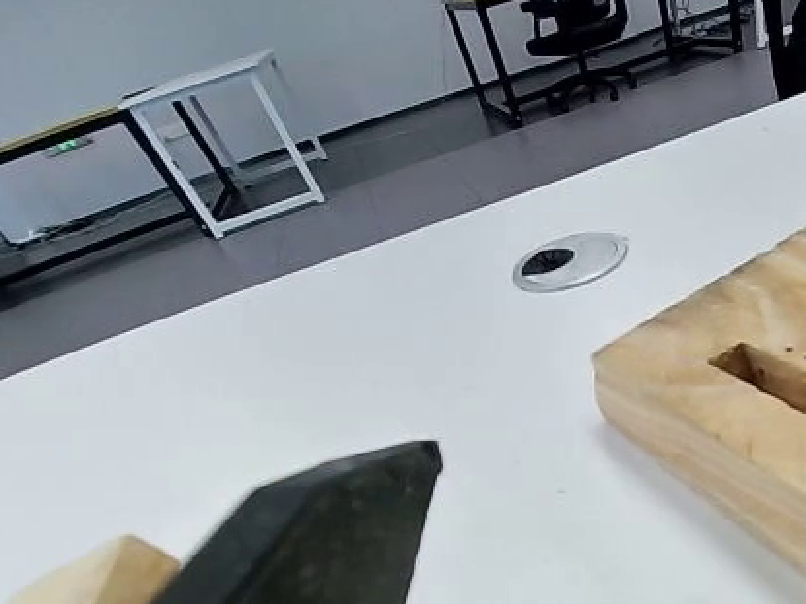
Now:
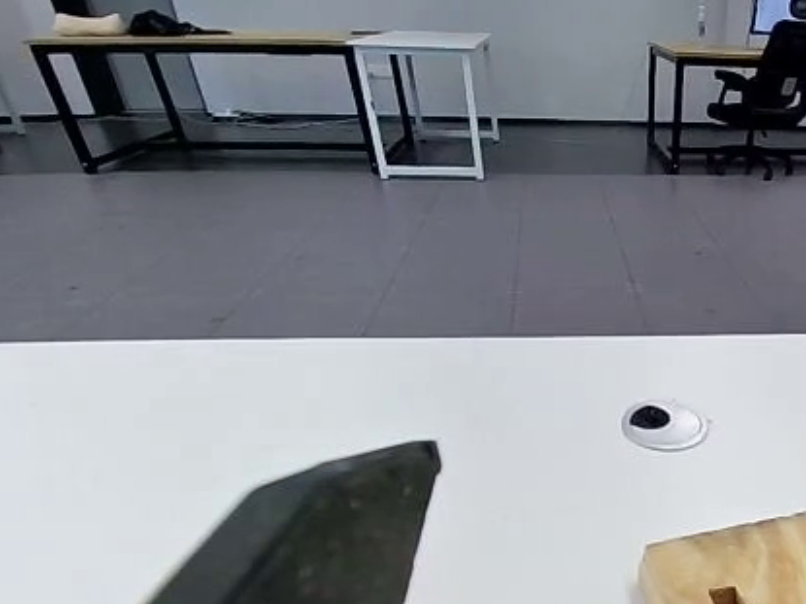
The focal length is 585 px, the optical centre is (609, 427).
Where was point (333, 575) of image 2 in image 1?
on the gripper
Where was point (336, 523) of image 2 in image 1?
on the gripper
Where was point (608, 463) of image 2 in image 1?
[520, 323]
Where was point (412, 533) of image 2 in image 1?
on the gripper
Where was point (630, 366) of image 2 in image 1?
[511, 227]
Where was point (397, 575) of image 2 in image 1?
on the gripper
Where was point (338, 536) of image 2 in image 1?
on the gripper
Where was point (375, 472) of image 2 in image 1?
on the gripper
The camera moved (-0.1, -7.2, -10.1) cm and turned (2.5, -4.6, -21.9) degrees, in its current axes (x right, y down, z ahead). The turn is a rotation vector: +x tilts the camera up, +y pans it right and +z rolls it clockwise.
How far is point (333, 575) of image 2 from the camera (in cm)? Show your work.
Match in image 1: it moves with the camera, so can't triangulate
Depth by eye ≈ 6.8 cm
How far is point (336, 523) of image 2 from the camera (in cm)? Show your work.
Match in image 1: it moves with the camera, so can't triangulate
Depth by eye ≈ 6.9 cm
